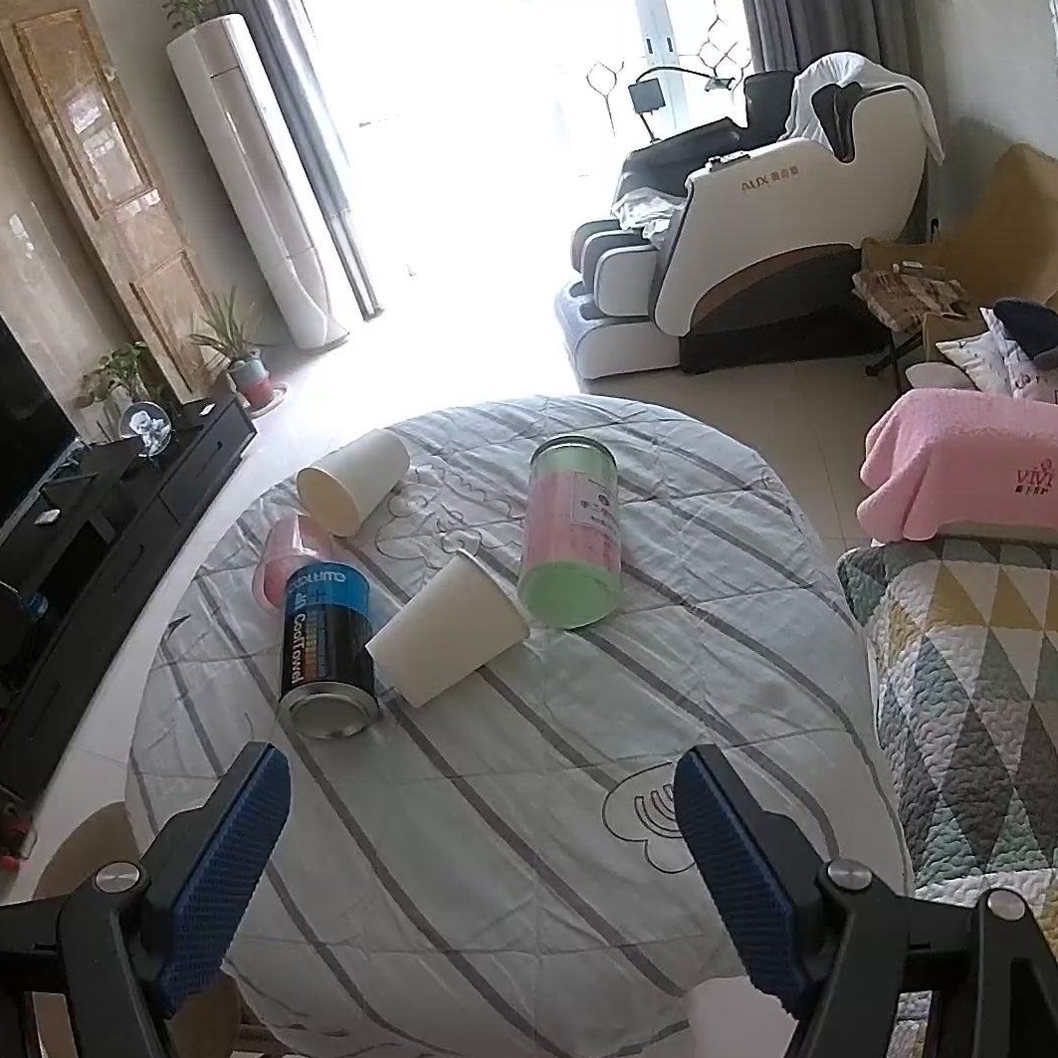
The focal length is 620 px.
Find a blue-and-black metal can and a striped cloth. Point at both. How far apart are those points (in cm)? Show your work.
Blue-and-black metal can: pixel (326, 670), depth ≈ 36.4 cm
Striped cloth: pixel (481, 886), depth ≈ 30.9 cm
Gap in the image plane ≈ 14.6 cm
Depth gap = 36.4 - 30.9 = 5.5 cm
Distance = sqrt(gap in the image plane^2 + depth gap^2) = sqrt(14.6^2 + 5.5^2) = 15.6 cm
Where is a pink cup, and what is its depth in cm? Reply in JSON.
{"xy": [293, 544], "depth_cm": 45.9}
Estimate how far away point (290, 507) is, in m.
0.586
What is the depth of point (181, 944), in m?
0.066
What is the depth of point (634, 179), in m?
1.767
